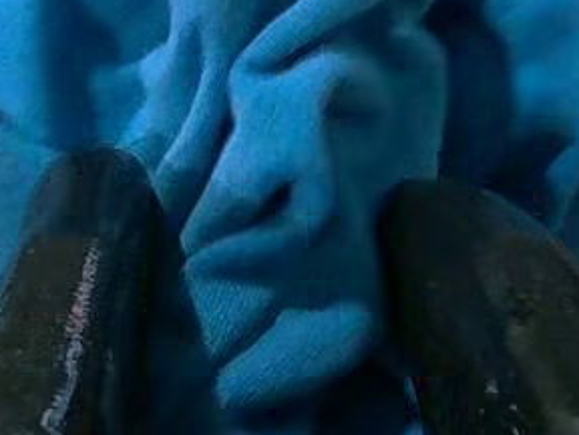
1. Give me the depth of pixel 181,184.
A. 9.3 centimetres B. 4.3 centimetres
A. 9.3 centimetres
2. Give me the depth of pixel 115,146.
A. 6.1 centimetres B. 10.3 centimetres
B. 10.3 centimetres
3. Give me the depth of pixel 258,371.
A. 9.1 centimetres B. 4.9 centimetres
A. 9.1 centimetres
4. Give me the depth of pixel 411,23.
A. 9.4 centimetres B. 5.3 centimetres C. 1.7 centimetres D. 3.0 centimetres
A. 9.4 centimetres
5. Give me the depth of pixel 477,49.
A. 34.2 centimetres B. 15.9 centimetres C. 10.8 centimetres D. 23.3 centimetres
C. 10.8 centimetres
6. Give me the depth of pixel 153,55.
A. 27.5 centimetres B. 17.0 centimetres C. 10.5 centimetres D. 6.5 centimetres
C. 10.5 centimetres
